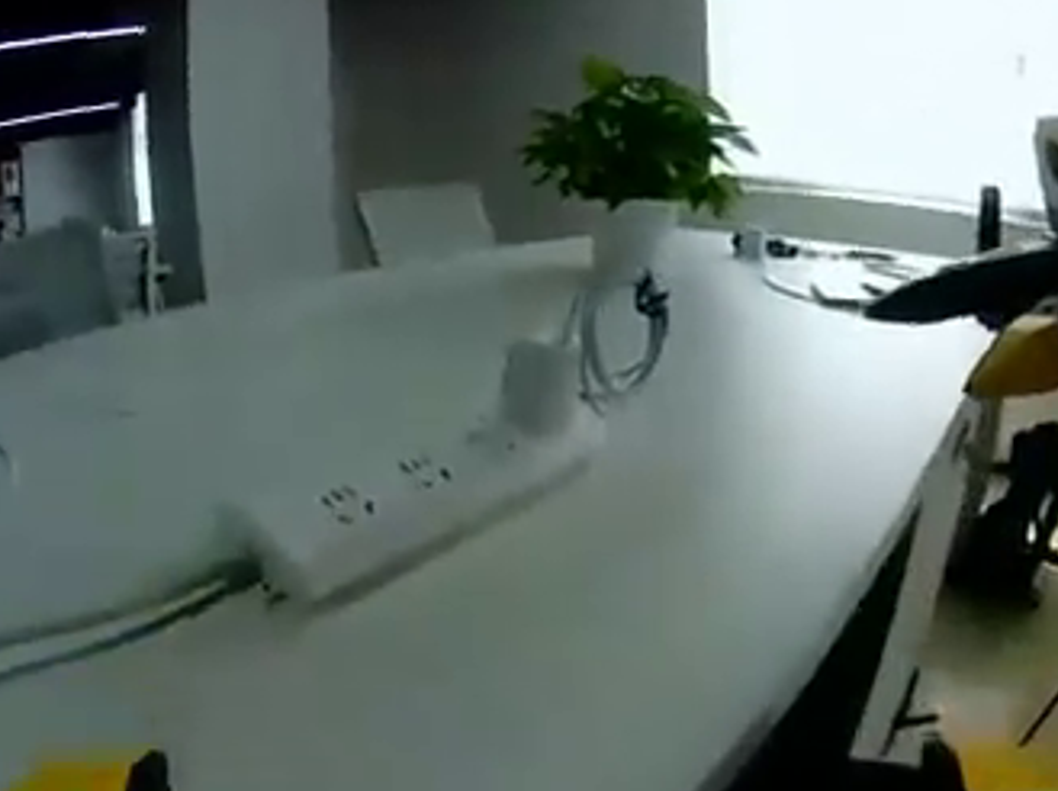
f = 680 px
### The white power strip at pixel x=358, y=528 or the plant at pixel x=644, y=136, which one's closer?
The white power strip.

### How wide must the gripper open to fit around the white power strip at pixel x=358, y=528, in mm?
48 mm.

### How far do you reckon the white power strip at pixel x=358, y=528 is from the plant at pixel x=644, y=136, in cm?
88.4 cm.

